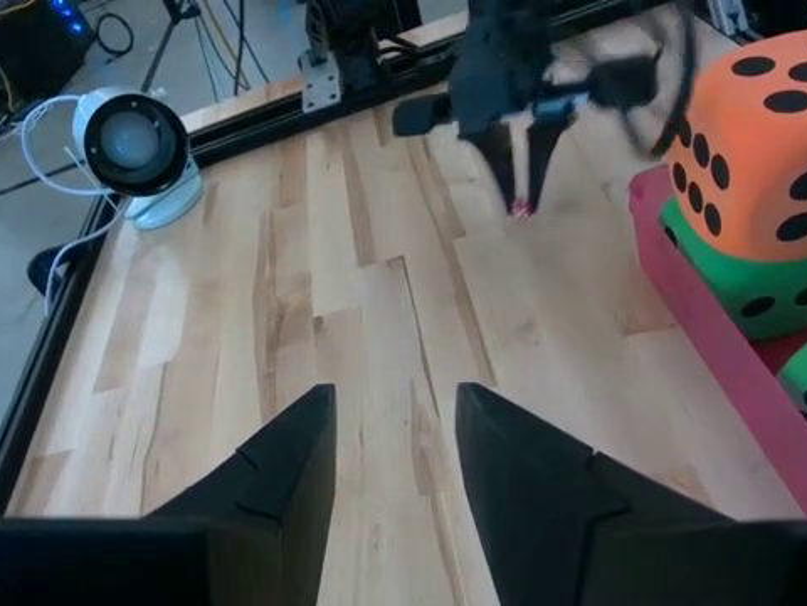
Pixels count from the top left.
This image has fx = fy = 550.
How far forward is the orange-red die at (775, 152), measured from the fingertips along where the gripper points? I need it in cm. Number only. 13.5
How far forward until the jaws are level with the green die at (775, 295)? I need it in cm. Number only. 17.3
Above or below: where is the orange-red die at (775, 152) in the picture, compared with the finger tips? above
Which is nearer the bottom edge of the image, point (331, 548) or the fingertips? point (331, 548)
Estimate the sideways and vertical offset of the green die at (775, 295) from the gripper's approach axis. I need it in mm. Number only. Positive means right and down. [214, 35]
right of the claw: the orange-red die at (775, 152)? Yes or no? yes
